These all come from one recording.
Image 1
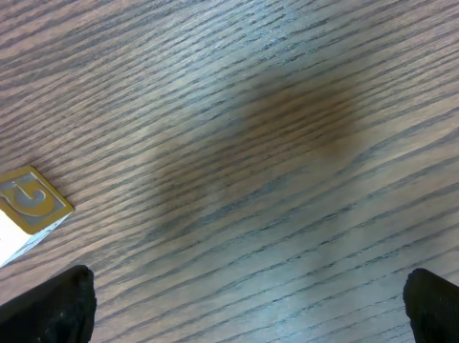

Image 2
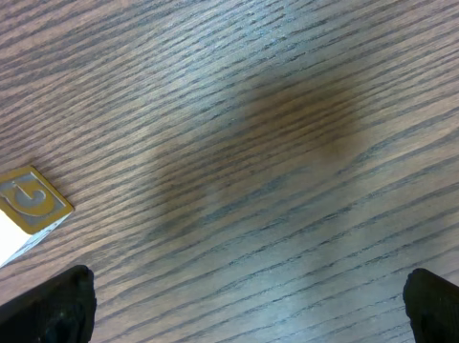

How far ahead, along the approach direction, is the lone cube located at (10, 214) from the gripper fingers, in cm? 3.1
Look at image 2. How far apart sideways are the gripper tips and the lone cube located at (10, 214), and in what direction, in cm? left by 9.8
